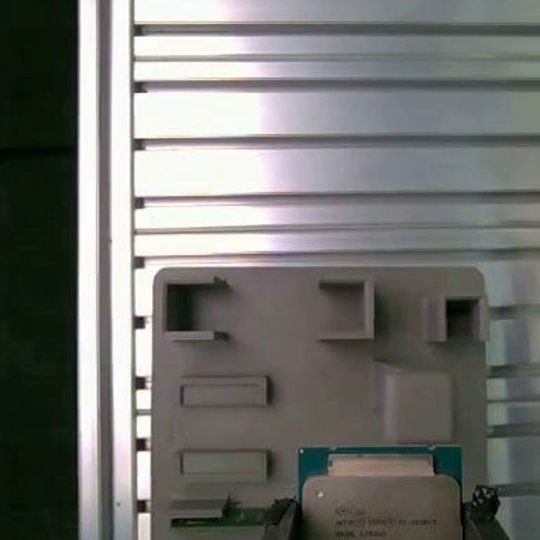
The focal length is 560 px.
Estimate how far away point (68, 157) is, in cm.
119.9
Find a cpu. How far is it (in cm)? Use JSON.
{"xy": [379, 539], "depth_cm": 14.8}
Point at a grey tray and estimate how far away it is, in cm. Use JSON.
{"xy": [322, 367], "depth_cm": 36.5}
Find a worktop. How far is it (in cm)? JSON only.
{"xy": [391, 127], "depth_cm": 38.2}
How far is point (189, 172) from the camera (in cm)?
37.5
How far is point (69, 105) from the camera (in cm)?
119.7
